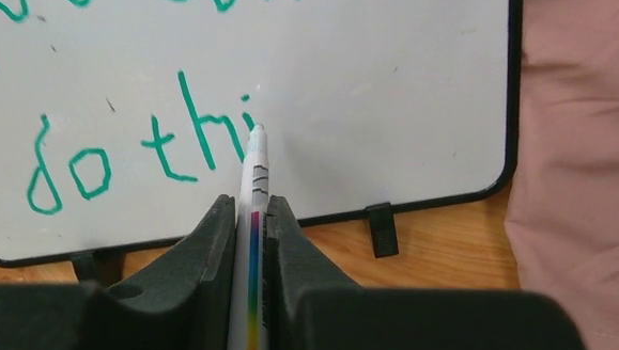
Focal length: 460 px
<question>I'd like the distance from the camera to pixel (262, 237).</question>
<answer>12.2 centimetres</answer>
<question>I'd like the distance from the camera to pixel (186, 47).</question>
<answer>20.0 centimetres</answer>
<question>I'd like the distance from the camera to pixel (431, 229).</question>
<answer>27.0 centimetres</answer>
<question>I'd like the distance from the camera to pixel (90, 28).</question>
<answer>19.3 centimetres</answer>
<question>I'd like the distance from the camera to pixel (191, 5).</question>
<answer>19.2 centimetres</answer>
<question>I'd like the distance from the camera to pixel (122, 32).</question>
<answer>19.5 centimetres</answer>
